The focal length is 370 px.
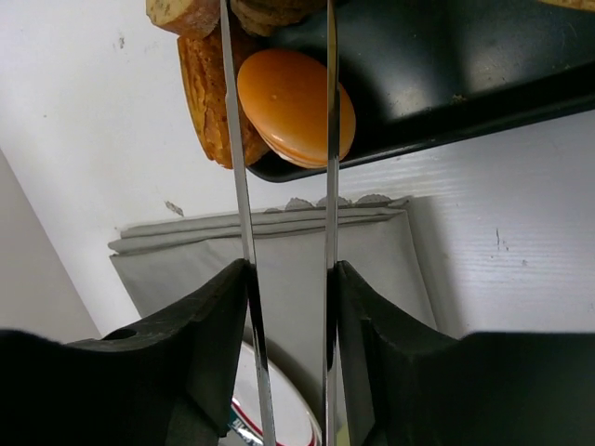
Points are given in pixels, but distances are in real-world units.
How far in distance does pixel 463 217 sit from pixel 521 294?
54 mm

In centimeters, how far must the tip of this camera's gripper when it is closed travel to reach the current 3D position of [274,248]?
14.3

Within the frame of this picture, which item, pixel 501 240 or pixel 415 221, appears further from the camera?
pixel 415 221

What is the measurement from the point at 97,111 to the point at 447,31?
39.4cm

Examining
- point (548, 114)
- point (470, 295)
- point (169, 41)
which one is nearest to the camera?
point (548, 114)

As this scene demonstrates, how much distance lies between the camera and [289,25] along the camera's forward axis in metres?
0.22

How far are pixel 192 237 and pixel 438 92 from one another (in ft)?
0.91

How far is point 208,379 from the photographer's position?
0.09 m

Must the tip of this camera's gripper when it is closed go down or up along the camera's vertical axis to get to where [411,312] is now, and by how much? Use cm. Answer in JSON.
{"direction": "down", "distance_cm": 4.0}

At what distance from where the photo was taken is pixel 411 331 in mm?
77

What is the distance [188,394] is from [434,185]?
7.05 inches

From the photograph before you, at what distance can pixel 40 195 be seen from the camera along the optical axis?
0.68 meters

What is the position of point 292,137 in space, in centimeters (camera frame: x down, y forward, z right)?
(-4.3, 19.2, -0.7)

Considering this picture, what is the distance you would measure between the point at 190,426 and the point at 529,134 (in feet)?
0.60

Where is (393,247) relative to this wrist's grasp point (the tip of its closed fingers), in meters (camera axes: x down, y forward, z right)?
(-0.003, 0.067, 0.058)

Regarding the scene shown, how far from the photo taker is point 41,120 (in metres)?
0.53

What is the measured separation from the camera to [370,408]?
0.06 meters

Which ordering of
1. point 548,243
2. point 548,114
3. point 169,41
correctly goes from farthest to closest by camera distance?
point 169,41
point 548,243
point 548,114

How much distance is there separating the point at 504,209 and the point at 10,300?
2.902 feet

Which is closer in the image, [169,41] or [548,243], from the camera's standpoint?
[548,243]

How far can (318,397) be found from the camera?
356mm

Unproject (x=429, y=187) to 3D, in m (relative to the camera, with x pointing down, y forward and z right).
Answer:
(-0.019, 0.213, 0.072)

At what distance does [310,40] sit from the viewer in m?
0.22

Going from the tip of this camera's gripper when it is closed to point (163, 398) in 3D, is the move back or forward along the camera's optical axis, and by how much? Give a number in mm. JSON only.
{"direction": "back", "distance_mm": 89}

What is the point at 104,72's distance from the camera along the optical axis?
1.234 feet

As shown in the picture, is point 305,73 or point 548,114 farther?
point 305,73

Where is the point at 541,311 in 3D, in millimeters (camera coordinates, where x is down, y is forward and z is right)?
(51, 201, 131)
